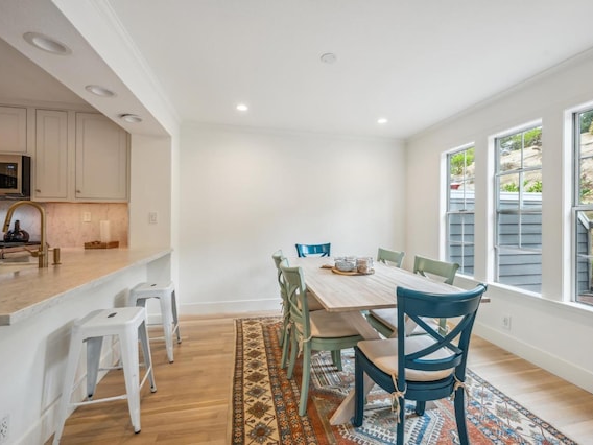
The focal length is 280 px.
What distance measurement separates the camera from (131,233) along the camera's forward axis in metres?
3.25

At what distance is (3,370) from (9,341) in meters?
0.13

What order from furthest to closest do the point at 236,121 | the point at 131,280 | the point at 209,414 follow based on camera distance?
the point at 236,121 > the point at 131,280 > the point at 209,414

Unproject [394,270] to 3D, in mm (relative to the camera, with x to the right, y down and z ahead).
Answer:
(870, 422, 2430)

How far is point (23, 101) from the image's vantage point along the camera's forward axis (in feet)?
10.0

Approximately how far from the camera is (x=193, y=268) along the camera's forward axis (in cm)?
368

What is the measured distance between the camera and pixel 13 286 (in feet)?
4.57

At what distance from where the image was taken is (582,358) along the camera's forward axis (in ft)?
6.58

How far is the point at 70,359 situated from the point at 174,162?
2405mm

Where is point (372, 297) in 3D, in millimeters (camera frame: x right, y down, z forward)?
(448, 439, 1616)

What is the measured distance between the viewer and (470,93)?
271 cm

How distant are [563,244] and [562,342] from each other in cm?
78

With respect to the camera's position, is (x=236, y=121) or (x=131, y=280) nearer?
(x=131, y=280)

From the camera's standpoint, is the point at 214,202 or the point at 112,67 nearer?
the point at 112,67

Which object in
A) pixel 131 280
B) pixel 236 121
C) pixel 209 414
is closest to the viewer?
pixel 209 414

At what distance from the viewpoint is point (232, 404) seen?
1878 mm

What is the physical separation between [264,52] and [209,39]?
40cm

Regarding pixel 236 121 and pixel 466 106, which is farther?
pixel 236 121

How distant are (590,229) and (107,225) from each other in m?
4.54

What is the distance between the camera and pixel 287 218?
3936mm

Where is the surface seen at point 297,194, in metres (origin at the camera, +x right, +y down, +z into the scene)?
(0.01, -0.39, 3.96)

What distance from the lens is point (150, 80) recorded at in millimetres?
2525

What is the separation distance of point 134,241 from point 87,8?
7.61ft
